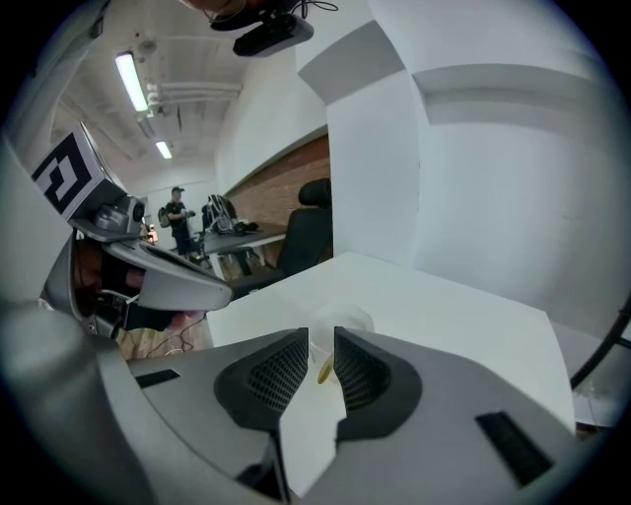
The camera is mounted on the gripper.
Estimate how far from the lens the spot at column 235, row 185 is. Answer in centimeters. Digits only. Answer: 231.5
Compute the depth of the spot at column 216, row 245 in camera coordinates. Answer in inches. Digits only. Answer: 41.5
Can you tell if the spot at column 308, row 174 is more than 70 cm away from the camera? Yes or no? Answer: Yes.
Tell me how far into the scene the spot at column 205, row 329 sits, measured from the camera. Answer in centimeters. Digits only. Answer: 114.1
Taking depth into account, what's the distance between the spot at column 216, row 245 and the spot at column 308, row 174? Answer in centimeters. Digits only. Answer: 90.0
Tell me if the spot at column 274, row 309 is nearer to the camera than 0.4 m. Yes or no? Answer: Yes.
